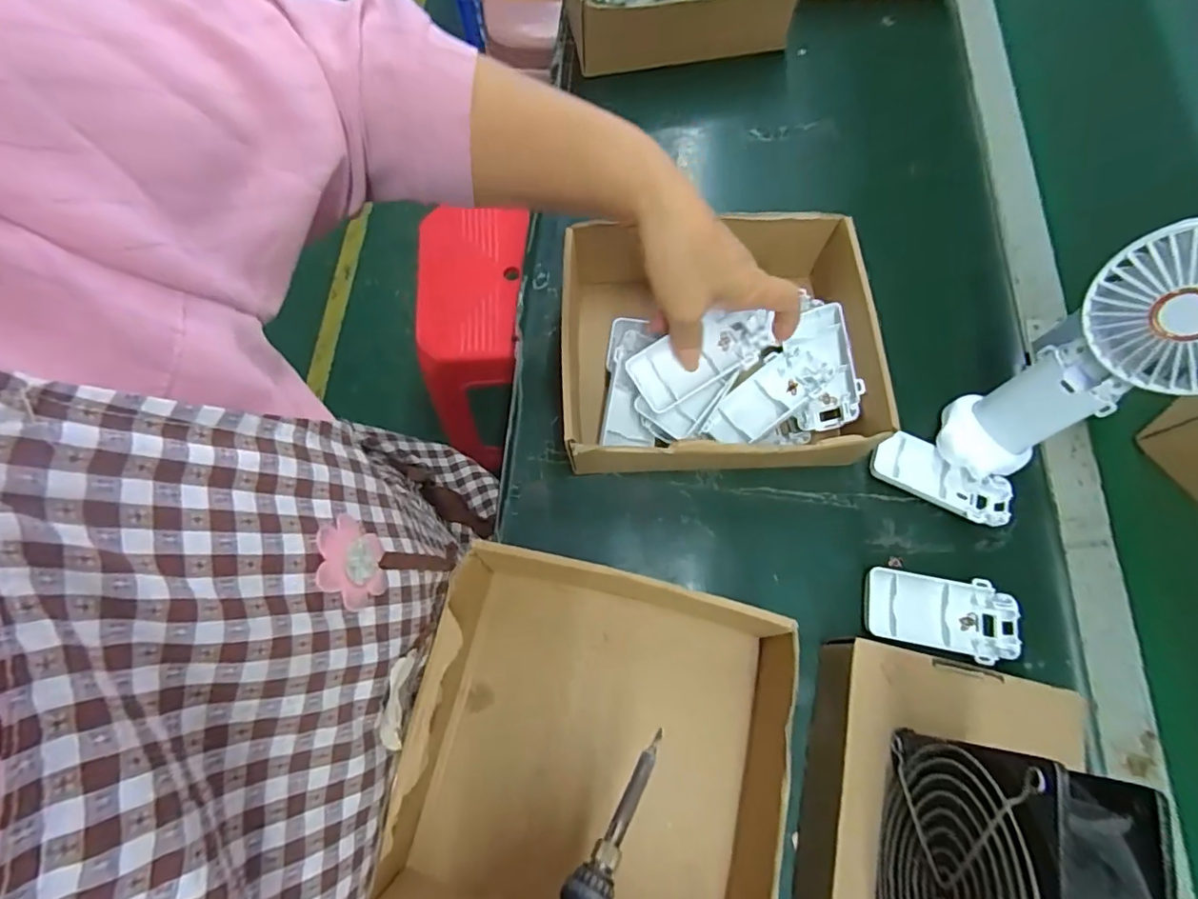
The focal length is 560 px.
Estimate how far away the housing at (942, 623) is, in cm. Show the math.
Edge pixels: (863, 607), (1020, 626)
True size ≈ 10.6 cm
Size in the image = √((1020 − 863)² + (626 − 607)²) = 158 px
Distance = focal length × true size ÷ size in the image = 560 × 10.6 ÷ 158 = 37.6 cm
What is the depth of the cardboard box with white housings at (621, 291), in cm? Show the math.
Edge pixels: (559, 346), (884, 348)
True size ≈ 24.0 cm
Size in the image = √((884 − 559)² + (348 − 346)²) = 325 px
Distance = focal length × true size ÷ size in the image = 560 × 24.0 ÷ 325 = 41.4 cm
